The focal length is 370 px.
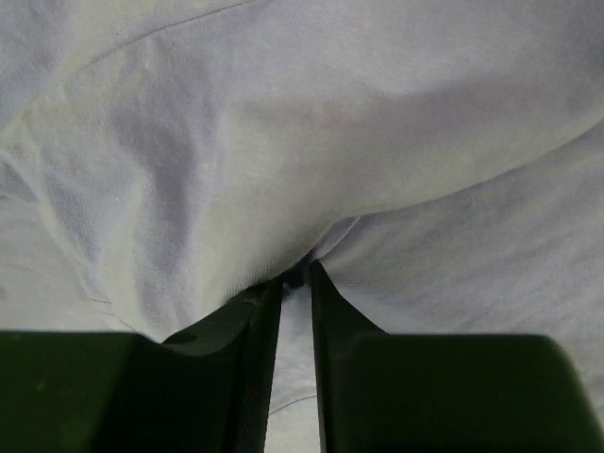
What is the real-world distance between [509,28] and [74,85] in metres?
0.149

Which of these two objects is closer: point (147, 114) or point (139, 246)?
point (147, 114)

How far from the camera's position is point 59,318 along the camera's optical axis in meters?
0.180

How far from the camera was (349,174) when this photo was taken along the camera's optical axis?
131 mm

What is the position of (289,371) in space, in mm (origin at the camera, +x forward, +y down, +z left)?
(170, 68, 10)

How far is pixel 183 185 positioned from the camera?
0.145 metres

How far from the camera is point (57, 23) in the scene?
0.424 ft

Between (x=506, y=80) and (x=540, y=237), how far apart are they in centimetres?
5.6

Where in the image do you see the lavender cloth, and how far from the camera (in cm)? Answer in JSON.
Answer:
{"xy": [283, 123], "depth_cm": 13.0}

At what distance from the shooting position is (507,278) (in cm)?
13.9

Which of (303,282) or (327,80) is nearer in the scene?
(327,80)

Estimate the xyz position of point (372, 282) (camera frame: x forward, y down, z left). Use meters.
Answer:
(0.148, 0.023, -0.025)

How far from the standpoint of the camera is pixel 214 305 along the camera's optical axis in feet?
0.533

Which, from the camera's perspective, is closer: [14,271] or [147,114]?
[147,114]

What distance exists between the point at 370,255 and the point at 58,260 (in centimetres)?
14.1

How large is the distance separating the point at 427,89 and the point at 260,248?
84mm

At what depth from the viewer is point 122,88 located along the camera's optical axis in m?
0.131

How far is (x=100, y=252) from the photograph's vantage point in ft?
0.526
